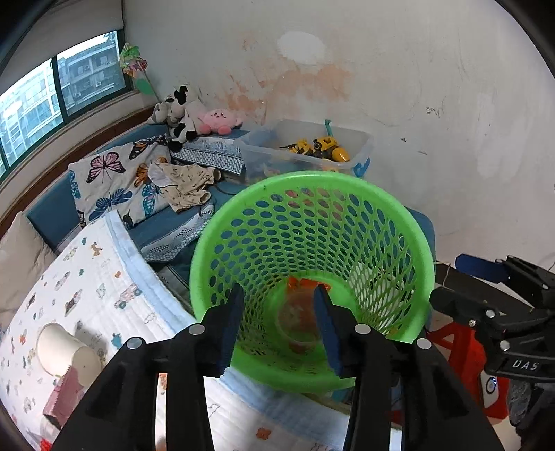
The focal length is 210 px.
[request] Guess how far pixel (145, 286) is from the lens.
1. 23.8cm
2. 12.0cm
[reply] 1. 23.8cm
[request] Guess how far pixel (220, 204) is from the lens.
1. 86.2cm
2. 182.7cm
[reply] 1. 86.2cm
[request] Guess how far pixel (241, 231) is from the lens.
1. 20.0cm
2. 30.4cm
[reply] 2. 30.4cm
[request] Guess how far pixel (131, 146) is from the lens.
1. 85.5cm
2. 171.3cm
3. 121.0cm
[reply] 1. 85.5cm
